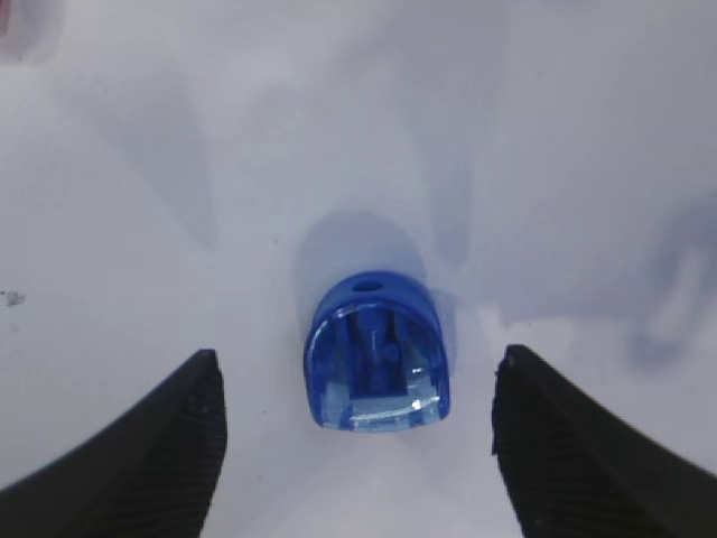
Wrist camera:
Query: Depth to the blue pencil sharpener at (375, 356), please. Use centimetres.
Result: About 13.6cm
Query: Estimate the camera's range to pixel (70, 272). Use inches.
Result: About 6.0in
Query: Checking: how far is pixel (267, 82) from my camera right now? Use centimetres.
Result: About 13.4cm
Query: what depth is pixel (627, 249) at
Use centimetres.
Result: About 14.0cm
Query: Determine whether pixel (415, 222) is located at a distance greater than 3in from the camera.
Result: Yes
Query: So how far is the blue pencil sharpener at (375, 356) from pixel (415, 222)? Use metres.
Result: About 0.036m
